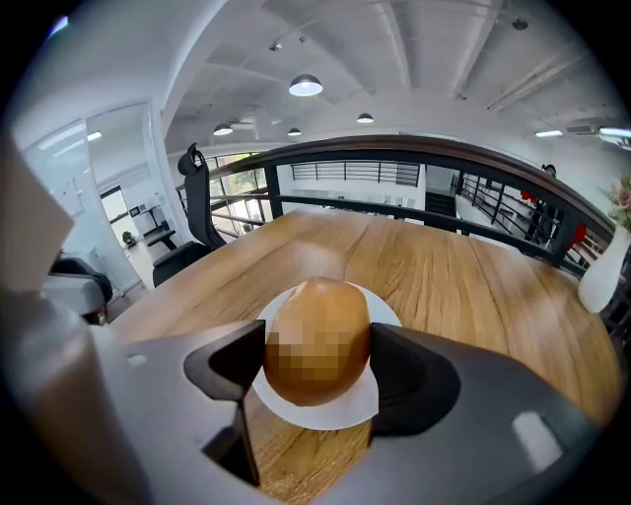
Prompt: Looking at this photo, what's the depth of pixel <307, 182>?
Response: I'd say 6.3 meters.

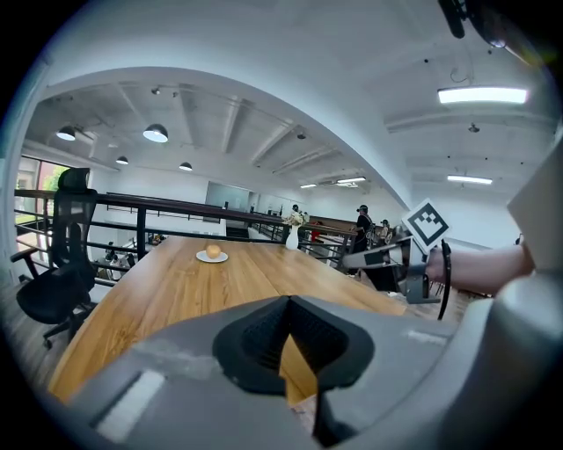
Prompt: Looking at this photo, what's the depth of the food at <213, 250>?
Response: I'd say 0.6 meters.

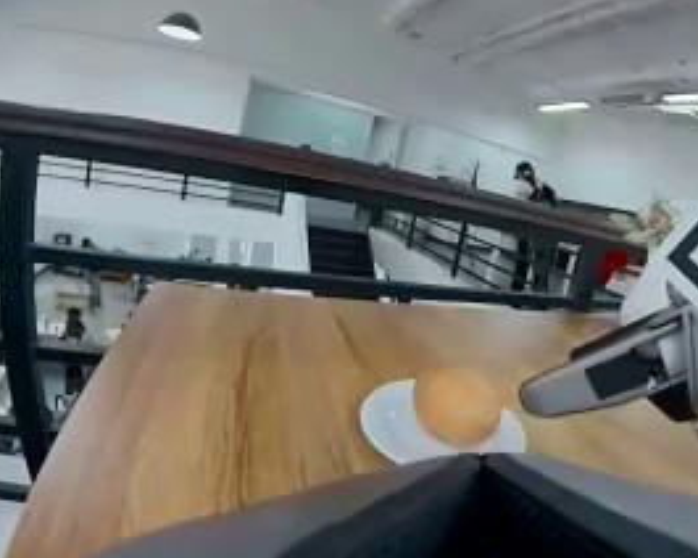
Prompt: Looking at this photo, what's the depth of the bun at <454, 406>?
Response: I'd say 0.3 meters.

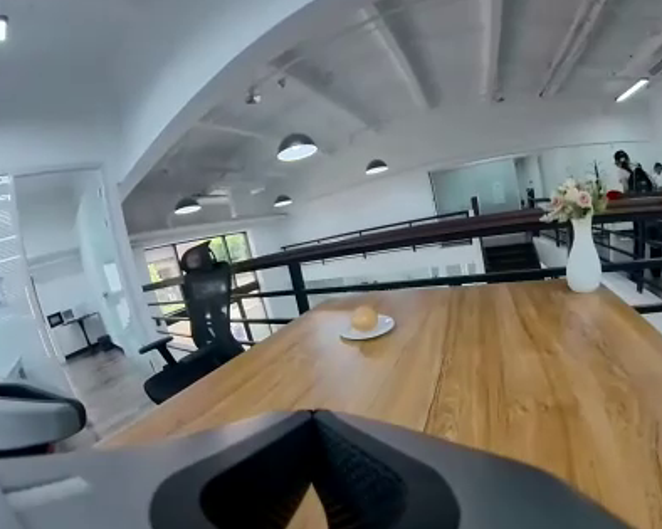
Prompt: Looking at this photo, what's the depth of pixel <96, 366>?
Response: I'd say 2.9 meters.

